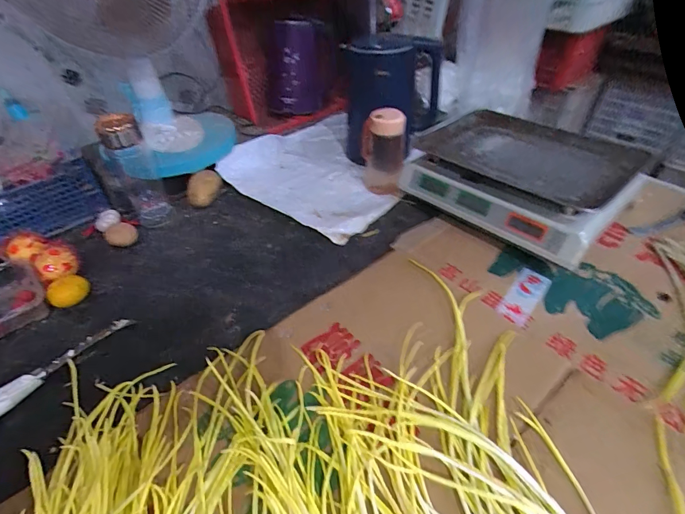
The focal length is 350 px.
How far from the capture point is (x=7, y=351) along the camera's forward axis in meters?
0.488

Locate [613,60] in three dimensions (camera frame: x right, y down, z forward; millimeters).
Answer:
(1100, -799, 1422)

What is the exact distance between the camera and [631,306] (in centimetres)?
48.7

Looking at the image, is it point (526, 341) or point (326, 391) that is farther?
point (526, 341)

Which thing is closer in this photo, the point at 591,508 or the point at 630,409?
the point at 591,508

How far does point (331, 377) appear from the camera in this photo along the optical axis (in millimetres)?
414

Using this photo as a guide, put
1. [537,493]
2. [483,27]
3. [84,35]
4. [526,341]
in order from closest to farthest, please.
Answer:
[537,493] < [526,341] < [84,35] < [483,27]

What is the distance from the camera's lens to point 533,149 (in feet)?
1.873

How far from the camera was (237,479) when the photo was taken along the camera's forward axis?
13.89 inches

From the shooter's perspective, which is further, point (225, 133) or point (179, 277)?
point (225, 133)

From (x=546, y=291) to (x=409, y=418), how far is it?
0.978 feet

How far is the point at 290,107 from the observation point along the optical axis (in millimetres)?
1028

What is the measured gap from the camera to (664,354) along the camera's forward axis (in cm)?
42.7

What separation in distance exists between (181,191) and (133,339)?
1.116 ft

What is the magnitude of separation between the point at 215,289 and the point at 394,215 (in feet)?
1.133

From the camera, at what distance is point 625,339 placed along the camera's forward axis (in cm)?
44.7

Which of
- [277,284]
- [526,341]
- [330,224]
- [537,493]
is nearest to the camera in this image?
[537,493]

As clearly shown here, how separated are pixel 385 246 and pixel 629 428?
1.258 ft

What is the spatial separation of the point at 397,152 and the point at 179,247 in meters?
0.454

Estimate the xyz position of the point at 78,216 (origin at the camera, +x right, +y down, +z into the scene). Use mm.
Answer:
(-499, -76, 661)

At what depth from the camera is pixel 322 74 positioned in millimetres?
902

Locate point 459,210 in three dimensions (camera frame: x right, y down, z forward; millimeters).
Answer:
(193, -77, 579)

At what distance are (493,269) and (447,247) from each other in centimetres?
7.9
